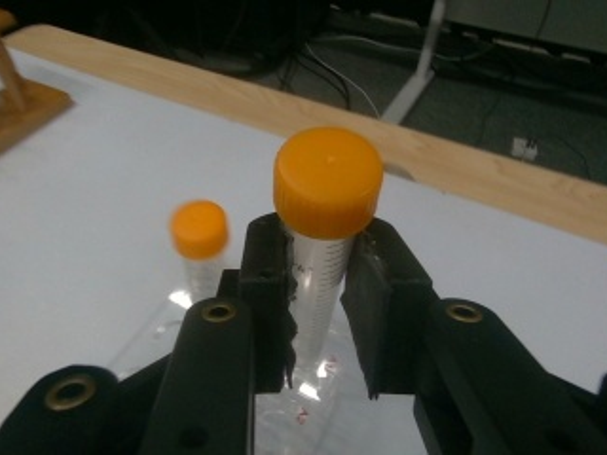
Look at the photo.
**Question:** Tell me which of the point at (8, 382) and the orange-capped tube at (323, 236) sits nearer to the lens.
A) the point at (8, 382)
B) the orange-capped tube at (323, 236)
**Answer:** B

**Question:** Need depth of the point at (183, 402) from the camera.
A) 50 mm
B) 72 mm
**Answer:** A

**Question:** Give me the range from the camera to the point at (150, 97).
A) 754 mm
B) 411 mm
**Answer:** B

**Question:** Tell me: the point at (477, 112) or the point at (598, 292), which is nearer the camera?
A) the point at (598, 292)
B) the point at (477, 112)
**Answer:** A

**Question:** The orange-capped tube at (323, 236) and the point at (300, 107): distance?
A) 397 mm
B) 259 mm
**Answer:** A

